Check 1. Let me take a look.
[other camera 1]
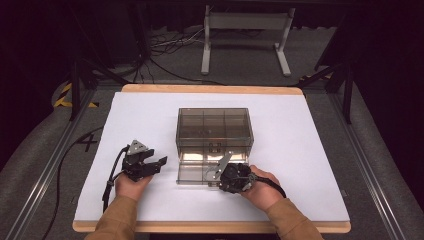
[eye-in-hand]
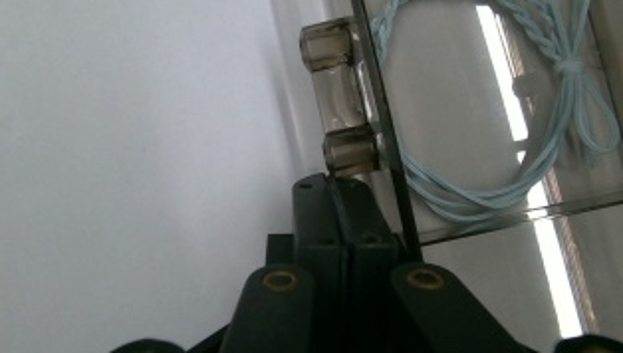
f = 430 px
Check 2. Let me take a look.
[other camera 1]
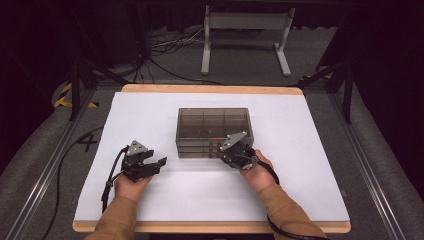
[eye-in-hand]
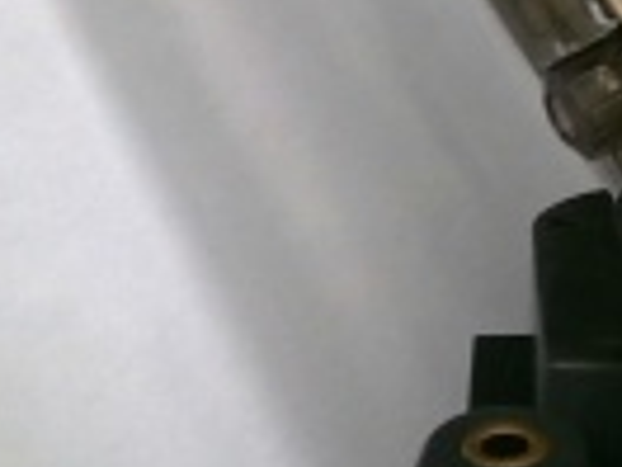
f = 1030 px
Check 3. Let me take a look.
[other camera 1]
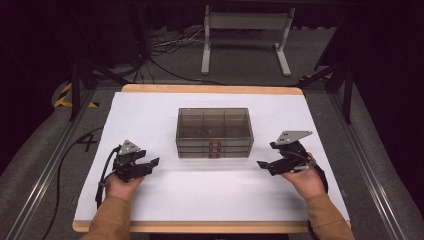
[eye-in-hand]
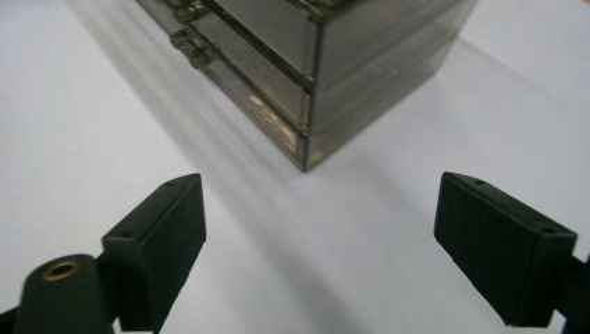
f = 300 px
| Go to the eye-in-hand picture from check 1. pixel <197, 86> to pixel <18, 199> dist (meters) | 0.055 |
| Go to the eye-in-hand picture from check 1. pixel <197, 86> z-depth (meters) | 0.113 |
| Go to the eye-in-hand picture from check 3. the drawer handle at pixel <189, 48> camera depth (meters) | 0.204 |
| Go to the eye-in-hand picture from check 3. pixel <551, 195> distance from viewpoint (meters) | 0.183 |
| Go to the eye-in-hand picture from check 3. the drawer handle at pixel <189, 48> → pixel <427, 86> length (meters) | 0.171 |
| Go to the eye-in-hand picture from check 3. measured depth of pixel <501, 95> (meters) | 0.219 |
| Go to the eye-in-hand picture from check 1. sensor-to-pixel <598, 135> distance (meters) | 0.119 |
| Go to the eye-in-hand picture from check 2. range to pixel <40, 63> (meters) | 0.130 |
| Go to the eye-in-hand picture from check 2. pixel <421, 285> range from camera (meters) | 0.118 |
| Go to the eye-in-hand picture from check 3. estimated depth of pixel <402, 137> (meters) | 0.201 |
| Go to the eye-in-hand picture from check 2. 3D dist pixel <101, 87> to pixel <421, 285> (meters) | 0.045 |
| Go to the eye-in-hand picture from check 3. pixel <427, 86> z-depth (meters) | 0.221 |
